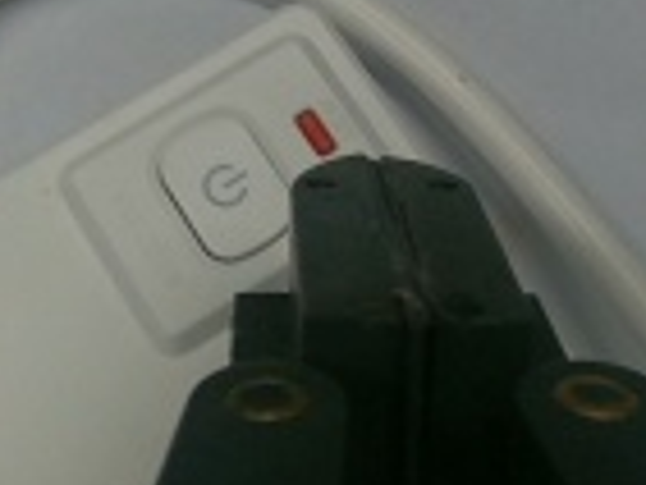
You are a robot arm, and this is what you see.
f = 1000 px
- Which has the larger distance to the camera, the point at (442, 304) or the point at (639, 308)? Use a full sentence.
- From the camera's viewpoint, the farther of the point at (442, 304) and the point at (639, 308) is the point at (639, 308).
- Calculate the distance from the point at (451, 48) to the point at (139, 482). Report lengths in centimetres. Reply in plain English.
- Straight-line distance, the point at (451, 48) to the point at (139, 482): 8.4 centimeters.
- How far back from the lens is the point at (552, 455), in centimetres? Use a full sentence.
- As far as I can tell, the point at (552, 455) is 6.7 centimeters from the camera.
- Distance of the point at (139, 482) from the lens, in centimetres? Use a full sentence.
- Along the camera's viewing axis, the point at (139, 482) is 12.1 centimeters out.
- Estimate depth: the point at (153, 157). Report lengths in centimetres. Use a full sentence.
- The camera is separated from the point at (153, 157) by 12.8 centimeters.
